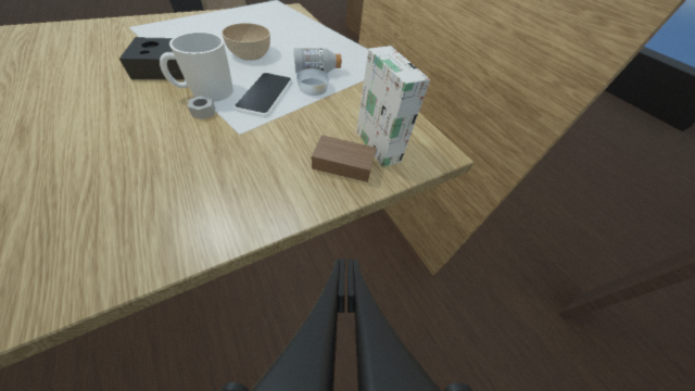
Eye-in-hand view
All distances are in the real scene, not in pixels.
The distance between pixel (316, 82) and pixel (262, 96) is 127 mm.
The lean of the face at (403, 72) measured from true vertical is 89 deg.
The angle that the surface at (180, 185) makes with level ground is 0 deg.
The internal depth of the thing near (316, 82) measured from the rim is 20 mm.
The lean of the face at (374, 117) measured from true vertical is 0 deg.
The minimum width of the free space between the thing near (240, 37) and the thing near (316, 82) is 118 mm.
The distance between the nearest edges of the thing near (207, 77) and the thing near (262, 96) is 27 mm.
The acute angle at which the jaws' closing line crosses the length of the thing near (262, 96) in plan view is 78 deg.
